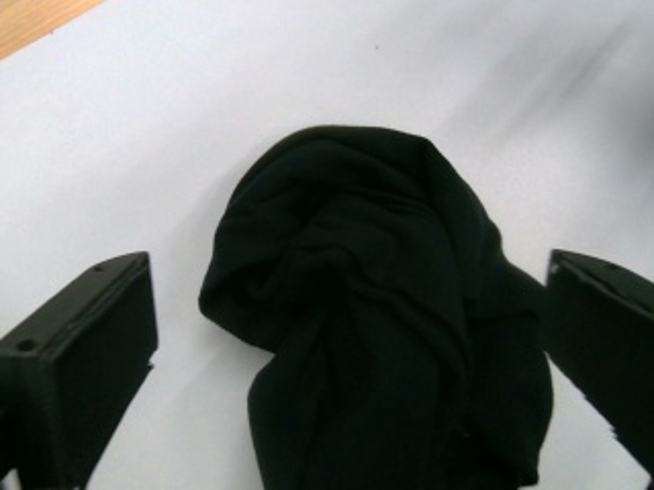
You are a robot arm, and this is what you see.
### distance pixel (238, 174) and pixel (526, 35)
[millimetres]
277

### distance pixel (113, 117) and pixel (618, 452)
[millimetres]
377

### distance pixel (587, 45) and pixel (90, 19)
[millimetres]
415

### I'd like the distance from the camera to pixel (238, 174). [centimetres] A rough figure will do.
30

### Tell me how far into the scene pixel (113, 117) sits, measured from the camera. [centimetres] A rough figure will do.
31

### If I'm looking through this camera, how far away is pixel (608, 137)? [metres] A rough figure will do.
0.34

